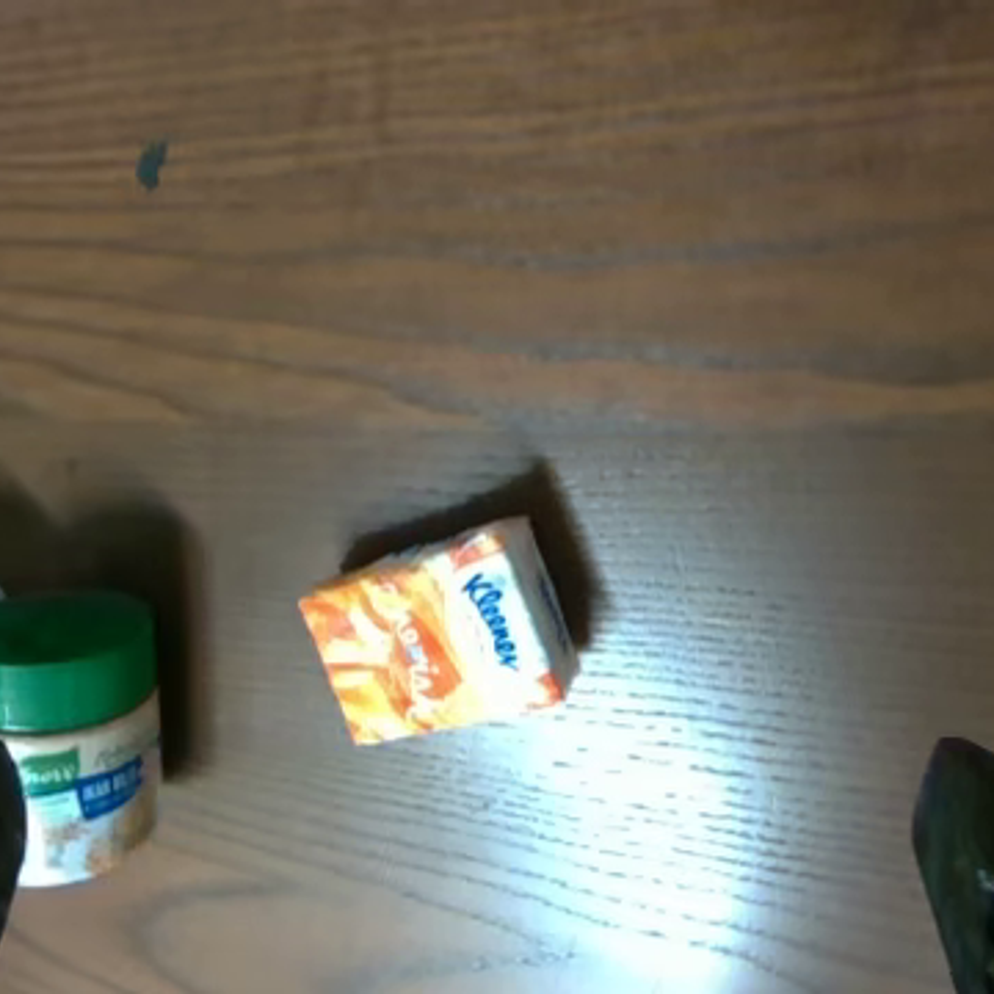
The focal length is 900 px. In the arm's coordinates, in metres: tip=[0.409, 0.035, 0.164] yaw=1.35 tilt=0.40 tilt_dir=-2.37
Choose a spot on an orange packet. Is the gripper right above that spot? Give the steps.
Orange packet: at (440, 625)
Where the gripper would land: (664, 492)
Offset right in the picture ≈ -0.057 m
Offset up in the picture ≈ -0.037 m
Picture right, in the arm's axes = (cos(yaw), sin(yaw)) = (cos(1.35), sin(1.35)) = (0.219, 0.976)
Picture up, in the arm's axes = (-sin(yaw), cos(yaw)) = (-0.976, 0.219)
Move = offset right × picture right + offset up × picture up = -0.057 × (0.219, 0.976) + (-0.037) × (-0.976, 0.219) = (0.024, -0.064) m
Goal = tip + move = (0.409, 0.035) + (0.024, -0.064) = (0.433, -0.029) m
Length of the move = √(0.024² + (-0.064)²) = 0.068 m
Lined up (within 0.02 m)? 0.068 ≥ 0.02, so no
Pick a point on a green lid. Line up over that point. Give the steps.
Green lid: at (53, 653)
Where the gripper would land: (664, 492)
Offset right in the picture ≈ -0.182 m
Offset up in the picture ≈ -0.057 m
Picture right, in the arm's axes = (cos(yaw), sin(yaw)) = (cos(1.35), sin(1.35)) = (0.219, 0.976)
Picture up, in the arm's axes = (-sin(yaw), cos(yaw)) = (-0.976, 0.219)
Move = offset right × picture right + offset up × picture up = -0.182 × (0.219, 0.976) + (-0.057) × (-0.976, 0.219) = (0.016, -0.190) m
Goal = tip + move = (0.409, 0.035) + (0.016, -0.190) = (0.425, -0.155) m
Length of the move = √(0.016² + (-0.190)²) = 0.191 m
Already lined up (within 0.02 m)? 0.191 ≥ 0.02, so no
